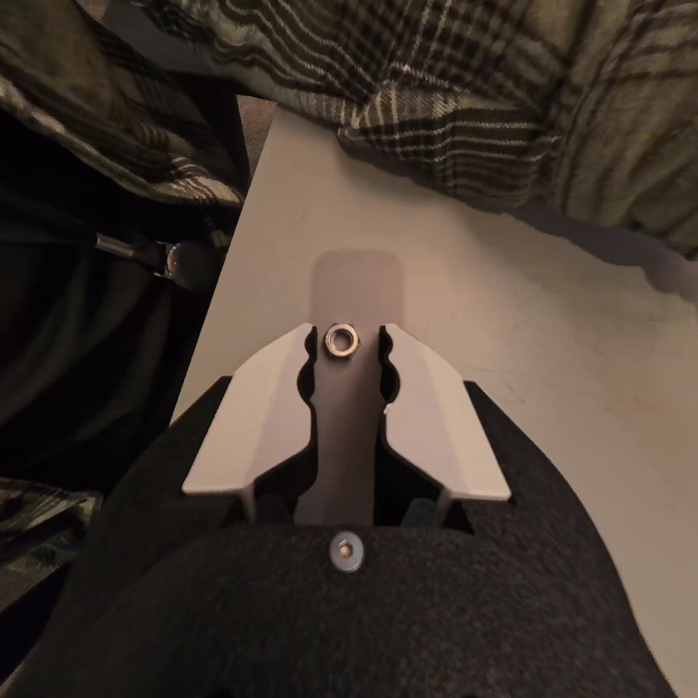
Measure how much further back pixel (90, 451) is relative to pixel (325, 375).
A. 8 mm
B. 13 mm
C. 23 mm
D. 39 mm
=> D.
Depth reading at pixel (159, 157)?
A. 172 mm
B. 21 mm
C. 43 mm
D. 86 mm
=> A.
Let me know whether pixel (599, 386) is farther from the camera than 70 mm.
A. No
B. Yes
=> B.
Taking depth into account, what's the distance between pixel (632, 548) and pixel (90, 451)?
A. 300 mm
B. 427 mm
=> A.
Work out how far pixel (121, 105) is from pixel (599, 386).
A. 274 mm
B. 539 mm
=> A.
